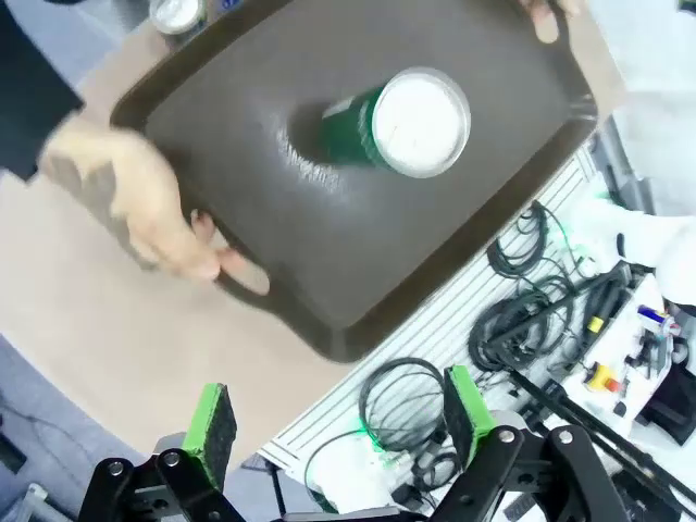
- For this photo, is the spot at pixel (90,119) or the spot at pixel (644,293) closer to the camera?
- The spot at pixel (90,119).
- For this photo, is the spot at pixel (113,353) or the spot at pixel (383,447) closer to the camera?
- The spot at pixel (113,353).
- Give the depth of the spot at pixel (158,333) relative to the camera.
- 517 millimeters.
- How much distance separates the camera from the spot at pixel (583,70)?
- 593 millimeters.
